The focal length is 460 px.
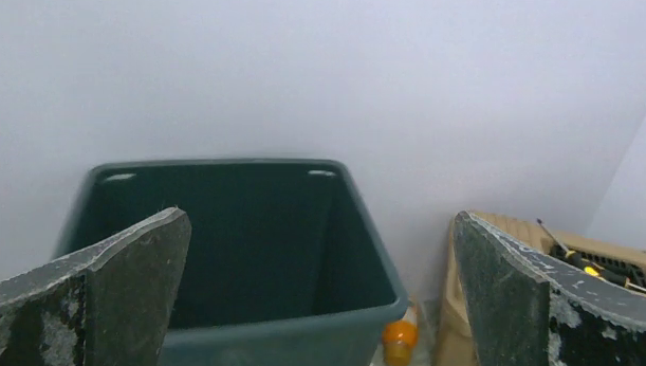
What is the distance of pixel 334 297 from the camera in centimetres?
60.2

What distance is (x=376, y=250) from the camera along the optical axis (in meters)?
0.47

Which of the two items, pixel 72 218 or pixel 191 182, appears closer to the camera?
pixel 72 218

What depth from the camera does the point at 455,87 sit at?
0.65 m

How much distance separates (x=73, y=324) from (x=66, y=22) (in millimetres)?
477

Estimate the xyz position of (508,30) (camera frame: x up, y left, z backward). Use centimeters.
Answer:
(21.5, -26.0, -62.2)

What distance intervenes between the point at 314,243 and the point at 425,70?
28.9cm

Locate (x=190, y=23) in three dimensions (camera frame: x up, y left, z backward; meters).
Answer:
(0.176, 0.146, -0.502)

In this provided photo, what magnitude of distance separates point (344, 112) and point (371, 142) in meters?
0.07

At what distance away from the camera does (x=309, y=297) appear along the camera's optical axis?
705mm

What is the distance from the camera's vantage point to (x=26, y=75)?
48.3cm

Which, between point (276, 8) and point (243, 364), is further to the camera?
point (276, 8)

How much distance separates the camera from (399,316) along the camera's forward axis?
16.21 inches

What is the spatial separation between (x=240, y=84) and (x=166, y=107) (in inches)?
3.61

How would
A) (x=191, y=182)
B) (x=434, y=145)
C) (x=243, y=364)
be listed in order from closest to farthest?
(x=243, y=364) < (x=191, y=182) < (x=434, y=145)

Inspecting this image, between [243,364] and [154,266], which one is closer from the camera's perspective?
[154,266]

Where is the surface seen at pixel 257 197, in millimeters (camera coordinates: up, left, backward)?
(-18, 86, -606)

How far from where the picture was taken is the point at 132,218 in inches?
22.83

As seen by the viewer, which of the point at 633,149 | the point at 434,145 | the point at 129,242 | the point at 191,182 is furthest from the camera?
the point at 633,149

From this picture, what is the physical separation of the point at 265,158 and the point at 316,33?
18.0 cm

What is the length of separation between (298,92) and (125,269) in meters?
0.50

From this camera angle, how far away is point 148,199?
0.57 m

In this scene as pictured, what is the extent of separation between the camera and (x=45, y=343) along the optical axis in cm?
7.9
